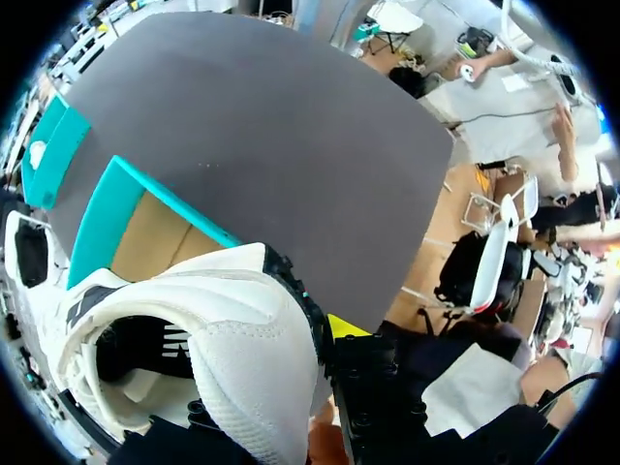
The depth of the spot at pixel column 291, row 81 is 404 mm.
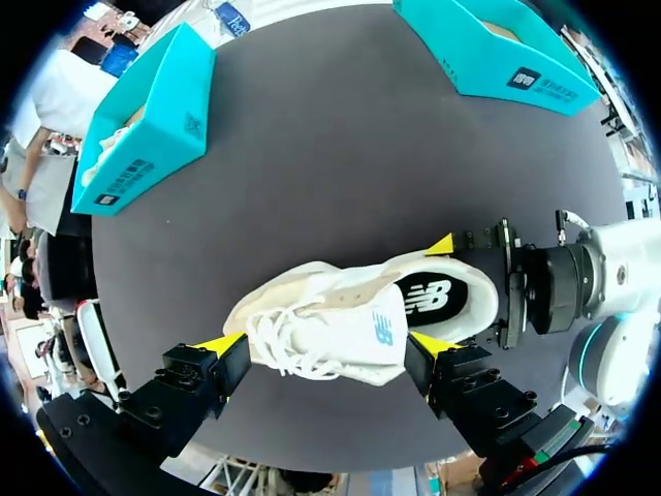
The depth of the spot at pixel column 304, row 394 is 276 mm.
